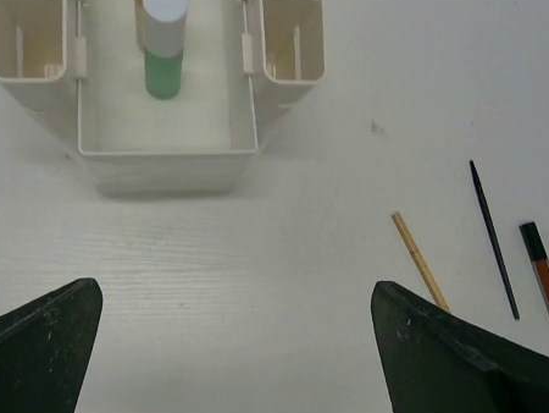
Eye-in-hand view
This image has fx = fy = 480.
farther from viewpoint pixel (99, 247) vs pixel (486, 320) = Pixel (486, 320)
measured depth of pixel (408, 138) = 479mm
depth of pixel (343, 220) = 441mm
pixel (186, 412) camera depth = 370mm
